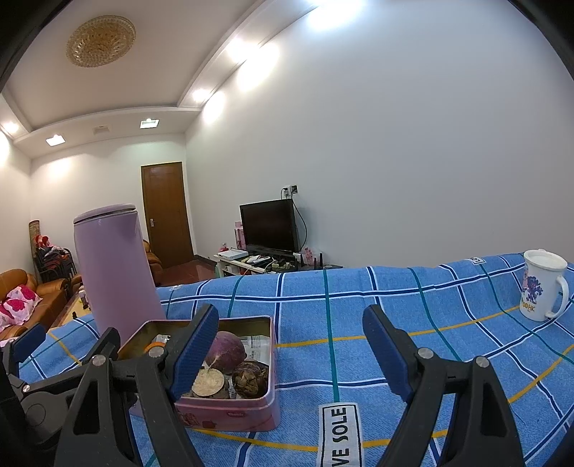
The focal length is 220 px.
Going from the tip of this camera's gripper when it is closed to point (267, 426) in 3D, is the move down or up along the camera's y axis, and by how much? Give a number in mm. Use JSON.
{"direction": "down", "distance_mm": 123}

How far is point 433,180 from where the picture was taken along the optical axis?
1026mm

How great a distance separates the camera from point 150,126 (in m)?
3.09

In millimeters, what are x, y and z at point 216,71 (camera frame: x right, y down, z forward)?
(-973, -2349, 2126)

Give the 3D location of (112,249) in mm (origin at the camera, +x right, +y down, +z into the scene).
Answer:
(-252, 3, 239)

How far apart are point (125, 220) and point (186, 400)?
9.93 inches

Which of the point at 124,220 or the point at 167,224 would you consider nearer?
the point at 124,220

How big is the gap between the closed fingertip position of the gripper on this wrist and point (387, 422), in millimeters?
144

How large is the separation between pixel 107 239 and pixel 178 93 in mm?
3622

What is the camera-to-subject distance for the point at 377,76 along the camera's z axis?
3.468ft

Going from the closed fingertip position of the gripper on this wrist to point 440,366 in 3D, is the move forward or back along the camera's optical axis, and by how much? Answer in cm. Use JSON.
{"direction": "back", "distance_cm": 6.8}

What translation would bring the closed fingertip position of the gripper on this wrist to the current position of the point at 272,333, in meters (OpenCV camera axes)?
(-0.021, 0.064, 0.115)

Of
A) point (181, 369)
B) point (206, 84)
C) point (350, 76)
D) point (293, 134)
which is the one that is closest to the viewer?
point (181, 369)

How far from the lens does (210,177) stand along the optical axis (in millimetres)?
3121

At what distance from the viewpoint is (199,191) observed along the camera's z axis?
356.1cm

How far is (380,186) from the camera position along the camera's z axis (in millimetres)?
1295

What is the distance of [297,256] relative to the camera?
171.0 cm

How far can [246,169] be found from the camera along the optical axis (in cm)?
234.8

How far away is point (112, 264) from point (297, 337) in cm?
29.0

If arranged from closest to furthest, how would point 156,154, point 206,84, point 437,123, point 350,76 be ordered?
point 437,123
point 350,76
point 206,84
point 156,154

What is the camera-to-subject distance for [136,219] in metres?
0.28

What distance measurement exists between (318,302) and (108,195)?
4.40 metres

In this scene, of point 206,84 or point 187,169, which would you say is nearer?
point 206,84

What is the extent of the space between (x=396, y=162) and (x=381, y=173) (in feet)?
0.42

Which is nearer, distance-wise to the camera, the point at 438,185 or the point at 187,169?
the point at 438,185

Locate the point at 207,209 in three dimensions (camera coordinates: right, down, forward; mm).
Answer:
(-1314, -617, 3359)

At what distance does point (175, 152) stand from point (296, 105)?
10.874 ft
